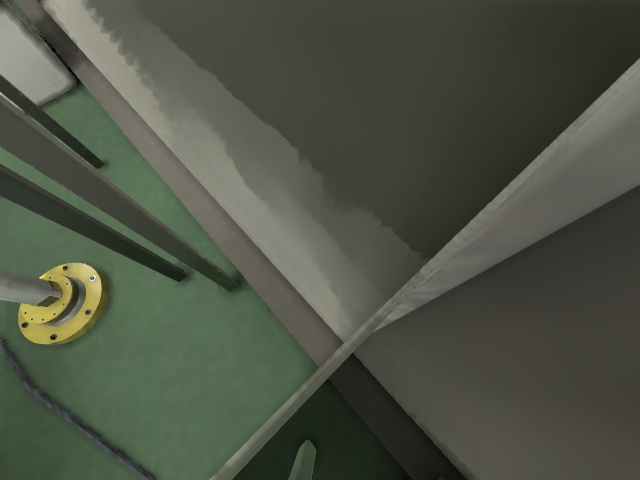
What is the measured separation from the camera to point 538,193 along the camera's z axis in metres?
0.06

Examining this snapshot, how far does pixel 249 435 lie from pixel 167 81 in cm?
116.3

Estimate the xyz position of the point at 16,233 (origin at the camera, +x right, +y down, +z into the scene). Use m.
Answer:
(-1.571, -0.034, 1.410)

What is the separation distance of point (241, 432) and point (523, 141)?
127.4 centimetres

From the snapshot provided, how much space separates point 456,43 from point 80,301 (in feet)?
5.22

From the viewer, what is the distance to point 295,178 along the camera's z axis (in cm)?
21.7

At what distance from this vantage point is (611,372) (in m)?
0.10

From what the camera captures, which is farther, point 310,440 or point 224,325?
point 224,325

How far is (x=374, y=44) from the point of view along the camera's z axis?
8.2 cm

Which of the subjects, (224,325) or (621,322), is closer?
(621,322)

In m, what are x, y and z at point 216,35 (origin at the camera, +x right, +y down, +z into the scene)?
(-0.060, -0.118, 0.157)

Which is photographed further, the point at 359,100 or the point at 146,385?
the point at 146,385

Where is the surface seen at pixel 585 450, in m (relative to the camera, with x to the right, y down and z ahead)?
(0.144, 0.114, 0.147)

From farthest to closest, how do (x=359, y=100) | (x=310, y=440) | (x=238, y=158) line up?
1. (x=310, y=440)
2. (x=238, y=158)
3. (x=359, y=100)

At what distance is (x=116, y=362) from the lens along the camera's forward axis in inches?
45.18

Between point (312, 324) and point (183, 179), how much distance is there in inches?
38.53

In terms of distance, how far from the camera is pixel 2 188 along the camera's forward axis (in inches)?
22.62

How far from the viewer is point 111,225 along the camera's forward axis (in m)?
1.41

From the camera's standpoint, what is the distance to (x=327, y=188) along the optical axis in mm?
181

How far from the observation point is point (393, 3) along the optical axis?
0.07m

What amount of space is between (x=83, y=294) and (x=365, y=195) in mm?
1531

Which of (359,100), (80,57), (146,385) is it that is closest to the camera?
(359,100)

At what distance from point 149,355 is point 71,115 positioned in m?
1.65
